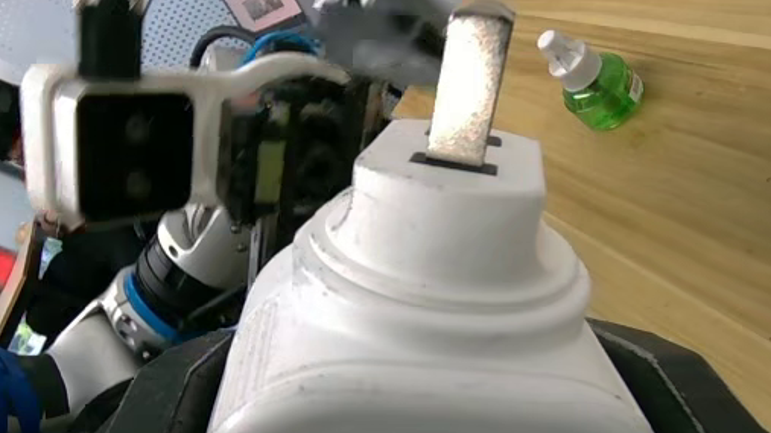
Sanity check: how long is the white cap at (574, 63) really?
44 mm
